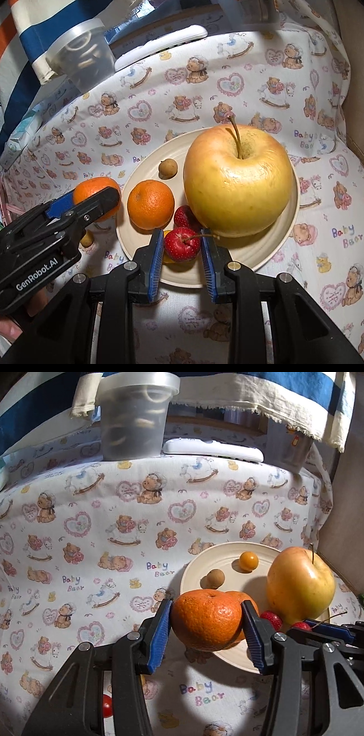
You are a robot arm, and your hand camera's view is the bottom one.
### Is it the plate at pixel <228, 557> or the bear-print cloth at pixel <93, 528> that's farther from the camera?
plate

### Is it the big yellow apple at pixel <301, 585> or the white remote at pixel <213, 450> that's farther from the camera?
white remote

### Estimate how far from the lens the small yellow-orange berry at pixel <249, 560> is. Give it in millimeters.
236

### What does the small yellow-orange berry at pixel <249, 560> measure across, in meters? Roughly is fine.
0.03

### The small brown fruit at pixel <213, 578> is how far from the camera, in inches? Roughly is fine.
8

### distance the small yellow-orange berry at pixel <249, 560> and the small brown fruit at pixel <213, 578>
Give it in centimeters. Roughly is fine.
6

